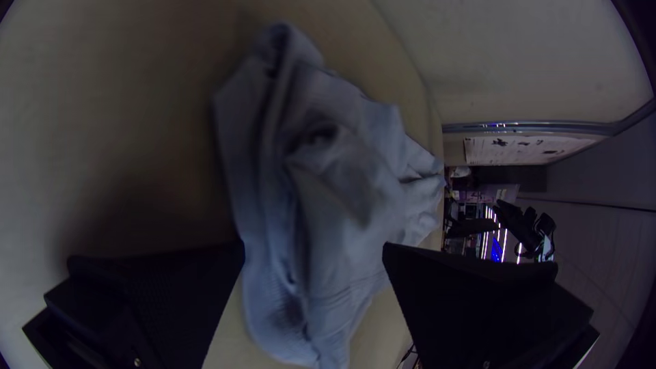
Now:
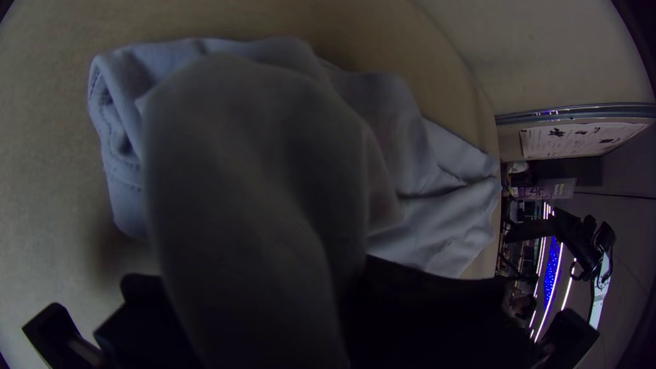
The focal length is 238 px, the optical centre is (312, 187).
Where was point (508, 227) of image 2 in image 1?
[449, 223]
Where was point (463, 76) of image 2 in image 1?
[421, 92]
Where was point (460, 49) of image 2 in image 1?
[421, 70]
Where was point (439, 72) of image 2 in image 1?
[406, 91]
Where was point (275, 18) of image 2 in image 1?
[335, 53]
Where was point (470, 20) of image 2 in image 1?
[435, 50]
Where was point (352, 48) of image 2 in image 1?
[366, 77]
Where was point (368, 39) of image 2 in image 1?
[372, 70]
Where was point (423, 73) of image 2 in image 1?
[397, 93]
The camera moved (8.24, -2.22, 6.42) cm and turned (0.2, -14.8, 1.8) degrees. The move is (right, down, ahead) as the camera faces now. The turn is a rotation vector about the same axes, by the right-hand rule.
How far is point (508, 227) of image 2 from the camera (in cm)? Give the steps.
In image 1: (449, 223)
Lens distortion: too large to triangulate
Estimated depth: about 103.3 cm
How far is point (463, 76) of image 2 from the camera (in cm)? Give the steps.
In image 1: (421, 92)
Lens distortion: too large to triangulate
Estimated depth: about 35.3 cm
